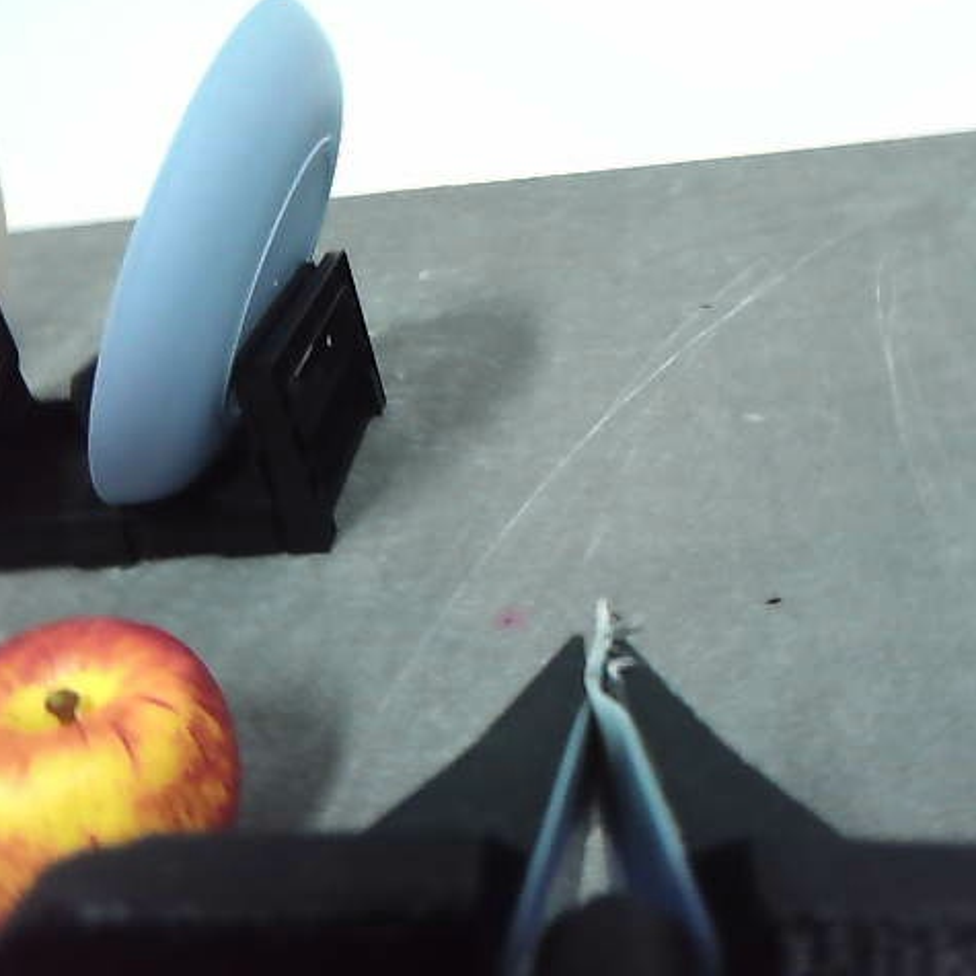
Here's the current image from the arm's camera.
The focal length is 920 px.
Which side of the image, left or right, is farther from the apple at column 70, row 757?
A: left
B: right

B

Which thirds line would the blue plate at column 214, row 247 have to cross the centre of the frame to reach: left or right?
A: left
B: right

B

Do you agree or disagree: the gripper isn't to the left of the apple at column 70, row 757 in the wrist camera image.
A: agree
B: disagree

A

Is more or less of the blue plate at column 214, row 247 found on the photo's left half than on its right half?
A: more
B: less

A

